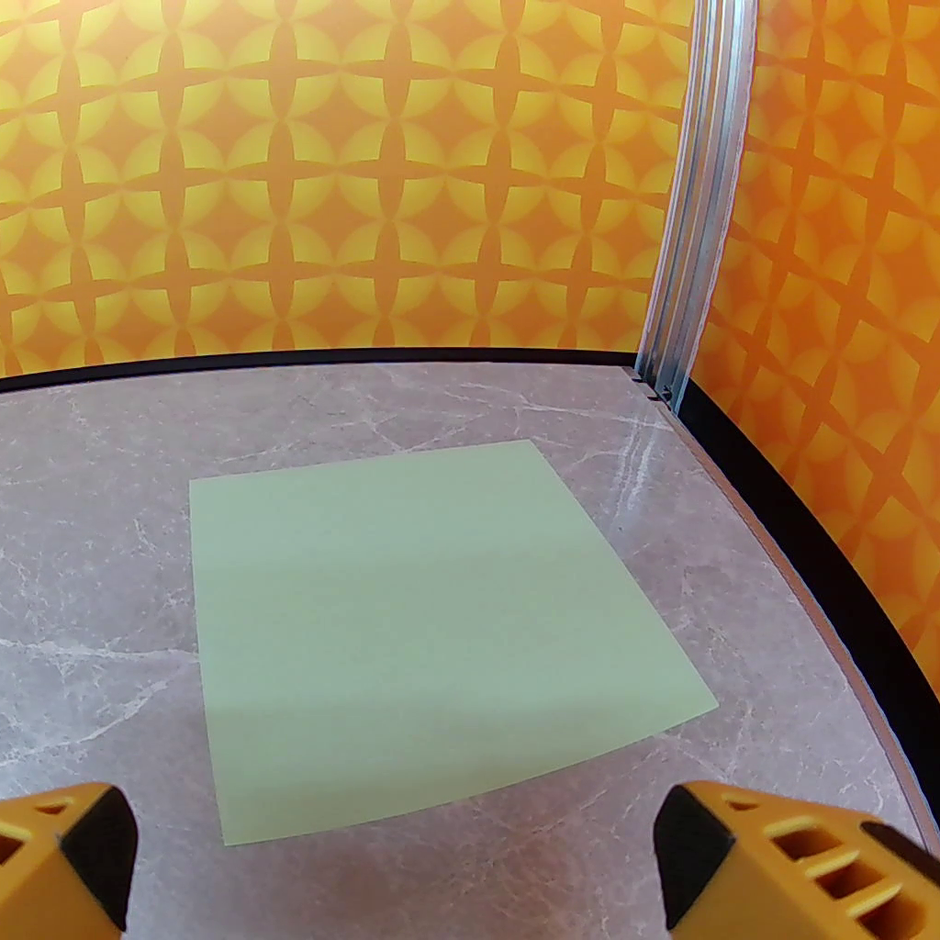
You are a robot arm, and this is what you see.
### Locate a thin black strip and estimate the distance from the camera (millimeters). If something is missing from the image, reply absent.
(844, 588), 268 mm

